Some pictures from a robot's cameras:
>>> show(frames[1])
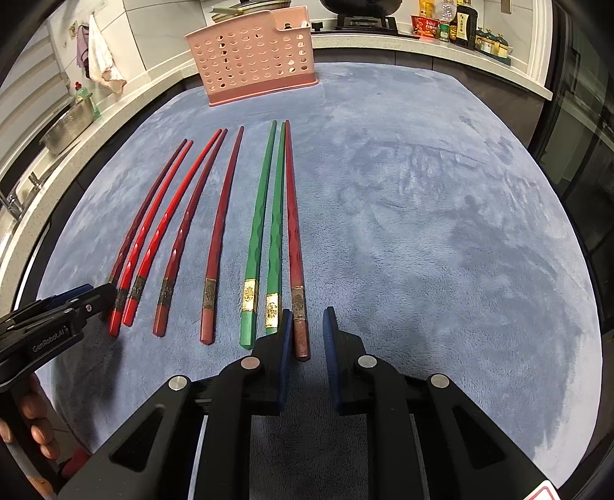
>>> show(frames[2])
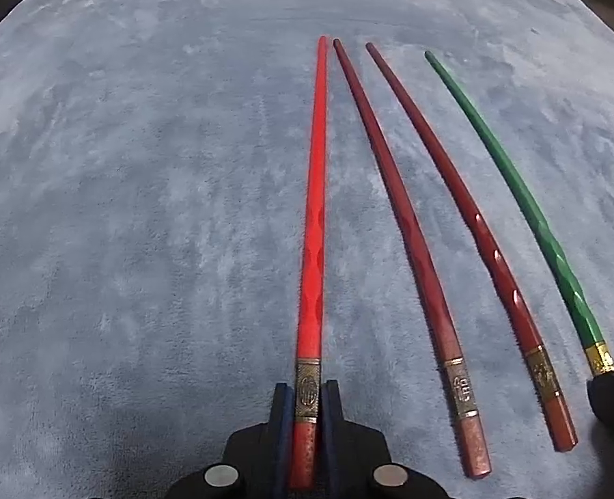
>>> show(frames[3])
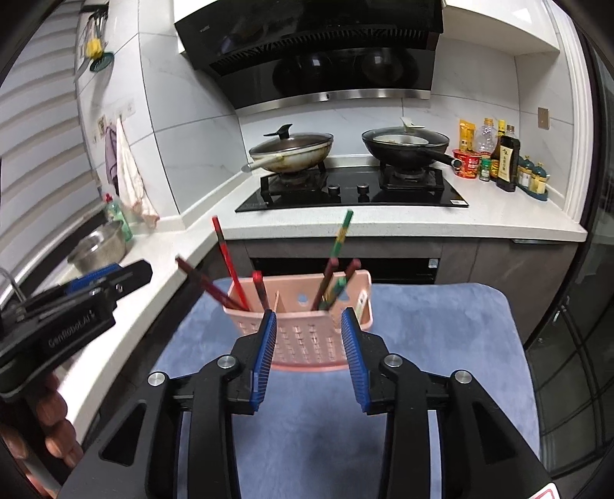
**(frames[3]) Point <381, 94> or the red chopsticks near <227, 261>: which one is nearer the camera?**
The red chopsticks near <227, 261>.

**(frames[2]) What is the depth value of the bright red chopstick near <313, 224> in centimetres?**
15.9 centimetres.

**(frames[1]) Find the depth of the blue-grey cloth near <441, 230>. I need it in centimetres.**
14.2 centimetres.

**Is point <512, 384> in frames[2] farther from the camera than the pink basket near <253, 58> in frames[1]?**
No.

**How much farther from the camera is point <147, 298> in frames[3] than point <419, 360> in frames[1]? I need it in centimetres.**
35.7 centimetres.

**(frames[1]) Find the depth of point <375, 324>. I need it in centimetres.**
11.8 centimetres.

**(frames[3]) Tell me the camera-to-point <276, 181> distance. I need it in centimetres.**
90.9 centimetres.

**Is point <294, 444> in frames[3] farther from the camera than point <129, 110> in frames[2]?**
Yes.

